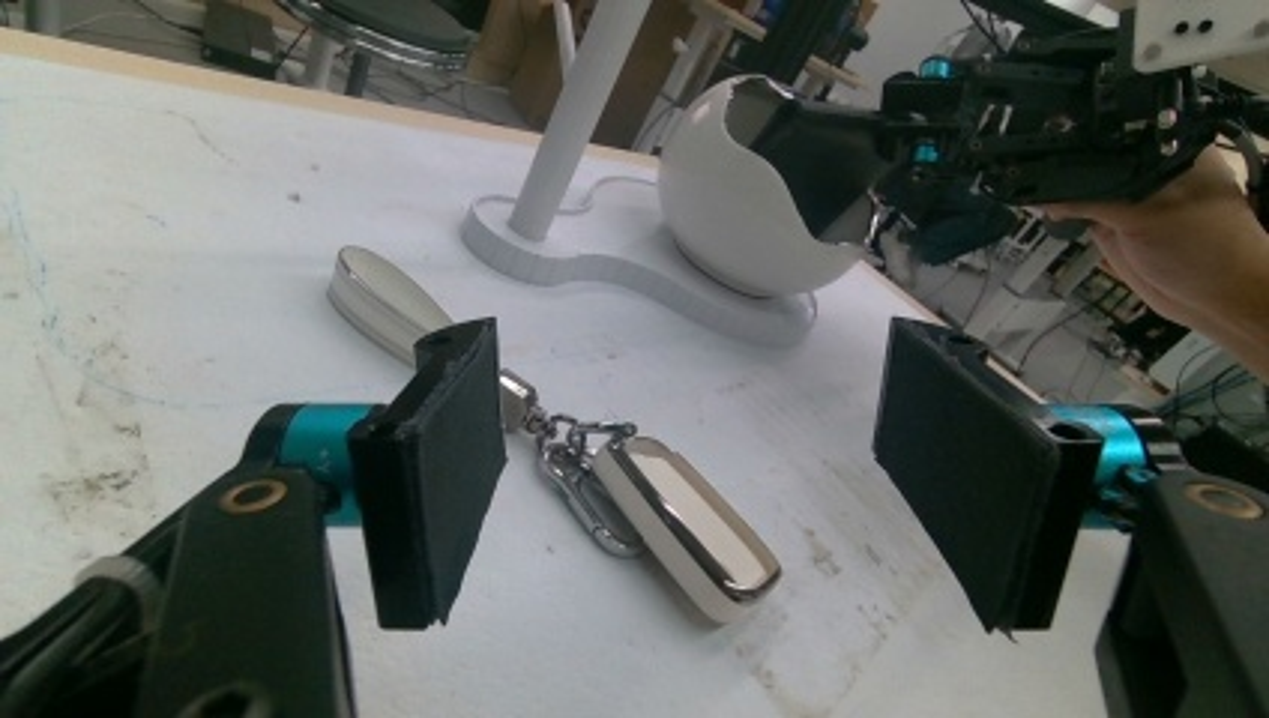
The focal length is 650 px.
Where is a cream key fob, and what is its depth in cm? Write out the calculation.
Pixel: (716, 557)
Endpoints: (610, 440), (756, 602)
Size in the image = √((756 - 610)² + (602 - 440)²) = 218 px
Real size ≈ 6.6 cm
Distance = focal length × real size / size in the image = 650 × 6.6 / 218 = 19.7 cm
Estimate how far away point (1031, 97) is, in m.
0.313
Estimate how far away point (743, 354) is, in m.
0.357
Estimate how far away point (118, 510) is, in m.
0.144
